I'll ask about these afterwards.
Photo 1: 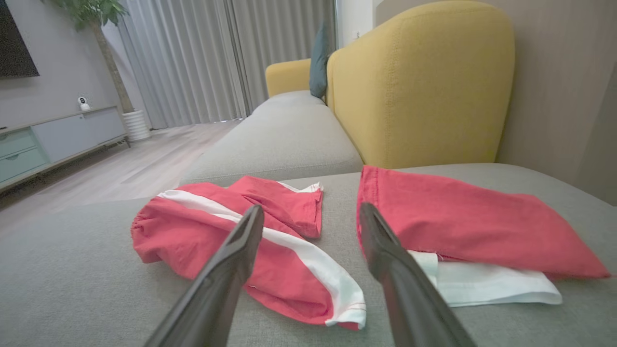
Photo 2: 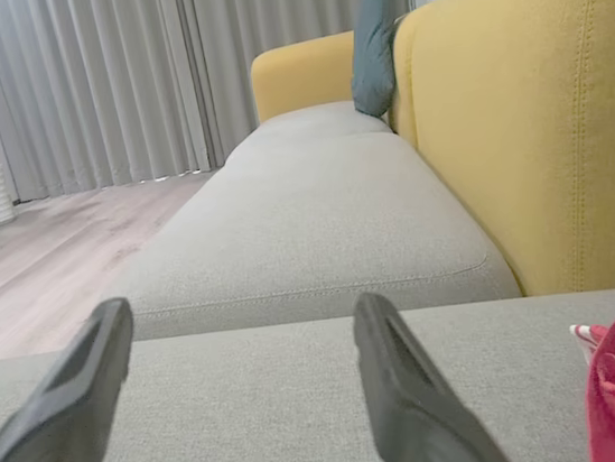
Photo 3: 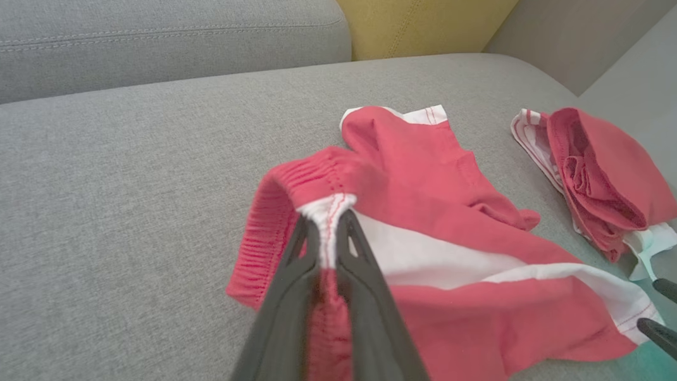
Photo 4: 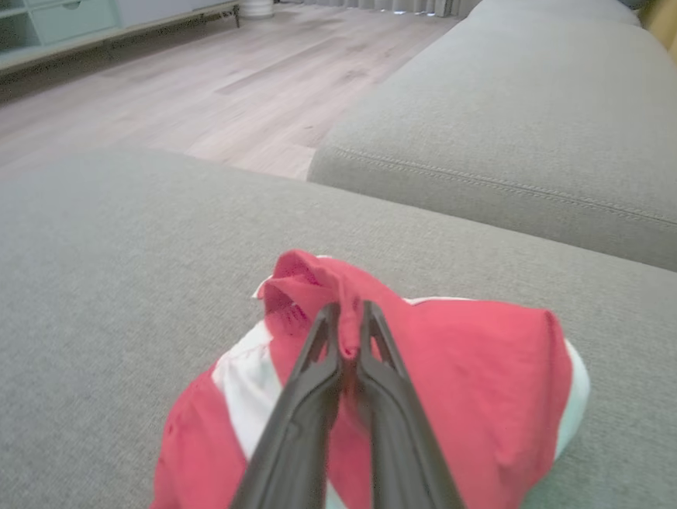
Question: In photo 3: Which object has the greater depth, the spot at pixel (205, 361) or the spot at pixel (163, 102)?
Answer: spot at pixel (163, 102)

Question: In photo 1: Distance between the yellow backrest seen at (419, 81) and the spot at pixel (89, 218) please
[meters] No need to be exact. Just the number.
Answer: 0.7

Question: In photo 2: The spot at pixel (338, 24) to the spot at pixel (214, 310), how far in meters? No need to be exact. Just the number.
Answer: 3.4

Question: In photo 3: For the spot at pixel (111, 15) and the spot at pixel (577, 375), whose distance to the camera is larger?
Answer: spot at pixel (111, 15)

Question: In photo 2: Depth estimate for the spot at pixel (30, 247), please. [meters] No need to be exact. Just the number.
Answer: 2.6

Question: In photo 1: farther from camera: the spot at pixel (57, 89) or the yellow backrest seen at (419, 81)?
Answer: spot at pixel (57, 89)

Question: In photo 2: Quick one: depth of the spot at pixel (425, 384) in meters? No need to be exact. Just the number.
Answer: 0.1

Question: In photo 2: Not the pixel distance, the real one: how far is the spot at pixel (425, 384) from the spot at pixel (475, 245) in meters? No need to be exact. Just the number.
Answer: 0.7

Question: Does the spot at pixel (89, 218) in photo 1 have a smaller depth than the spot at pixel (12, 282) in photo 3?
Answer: no

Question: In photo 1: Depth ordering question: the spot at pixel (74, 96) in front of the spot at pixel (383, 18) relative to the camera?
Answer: no

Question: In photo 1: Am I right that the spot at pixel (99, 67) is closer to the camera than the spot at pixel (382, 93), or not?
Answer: no

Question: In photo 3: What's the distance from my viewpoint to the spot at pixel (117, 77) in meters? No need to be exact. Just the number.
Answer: 0.3

